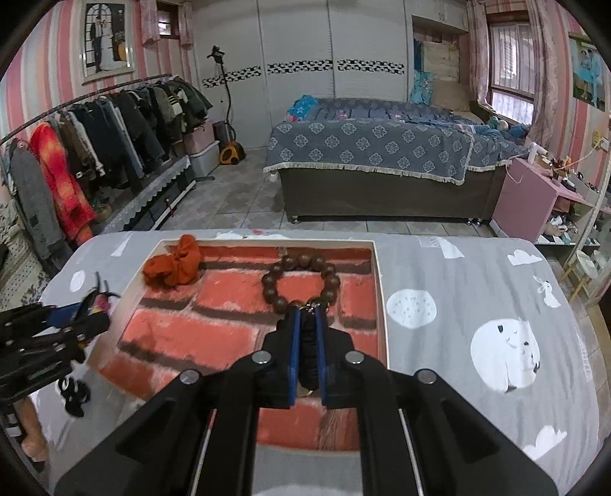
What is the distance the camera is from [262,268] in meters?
0.316

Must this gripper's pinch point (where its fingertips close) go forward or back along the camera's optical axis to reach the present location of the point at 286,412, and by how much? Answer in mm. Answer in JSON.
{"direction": "forward", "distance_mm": 44}

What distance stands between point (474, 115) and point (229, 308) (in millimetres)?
3431

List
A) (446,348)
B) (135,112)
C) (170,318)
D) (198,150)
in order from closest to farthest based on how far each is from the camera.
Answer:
(446,348)
(170,318)
(135,112)
(198,150)

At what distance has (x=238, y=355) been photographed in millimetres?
220

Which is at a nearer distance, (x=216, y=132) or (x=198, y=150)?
(x=198, y=150)

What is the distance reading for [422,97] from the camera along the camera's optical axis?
7.973 feet

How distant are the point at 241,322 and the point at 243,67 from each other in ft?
11.375

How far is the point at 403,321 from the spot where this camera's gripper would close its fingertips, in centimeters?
15.1

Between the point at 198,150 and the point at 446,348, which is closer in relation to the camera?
the point at 446,348

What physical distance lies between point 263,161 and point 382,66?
82.03 inches

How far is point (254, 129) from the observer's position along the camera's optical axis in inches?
118.79

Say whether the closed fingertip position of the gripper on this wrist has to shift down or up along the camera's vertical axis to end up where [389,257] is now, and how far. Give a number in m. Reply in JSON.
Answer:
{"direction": "up", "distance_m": 0.027}

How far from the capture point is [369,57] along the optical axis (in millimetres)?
2222

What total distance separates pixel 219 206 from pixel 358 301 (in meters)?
2.007

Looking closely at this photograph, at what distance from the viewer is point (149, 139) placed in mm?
1324

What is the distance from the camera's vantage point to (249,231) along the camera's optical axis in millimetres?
386

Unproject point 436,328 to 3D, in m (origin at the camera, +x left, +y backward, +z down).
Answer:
(-0.140, -0.216, 0.084)

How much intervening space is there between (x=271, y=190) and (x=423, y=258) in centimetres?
198.0

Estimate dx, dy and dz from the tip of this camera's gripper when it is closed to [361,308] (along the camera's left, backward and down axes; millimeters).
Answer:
(-61, -124, 28)

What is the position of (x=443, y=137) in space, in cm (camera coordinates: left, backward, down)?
(-82.9, -113.0, -68.6)

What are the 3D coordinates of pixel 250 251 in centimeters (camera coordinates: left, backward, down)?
(7.8, -32.5, 0.1)

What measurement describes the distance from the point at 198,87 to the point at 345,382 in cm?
383.7

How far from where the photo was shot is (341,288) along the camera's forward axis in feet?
0.910

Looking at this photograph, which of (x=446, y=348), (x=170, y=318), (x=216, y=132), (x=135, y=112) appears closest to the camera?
(x=446, y=348)

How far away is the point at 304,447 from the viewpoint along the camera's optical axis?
0.147 meters

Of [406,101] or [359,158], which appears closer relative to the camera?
[359,158]
